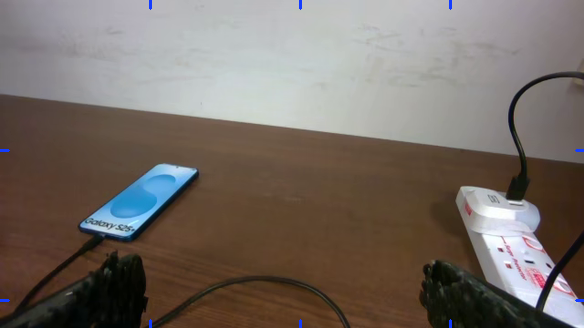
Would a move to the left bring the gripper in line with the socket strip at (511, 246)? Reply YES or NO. NO
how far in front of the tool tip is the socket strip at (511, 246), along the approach 17.5 centimeters
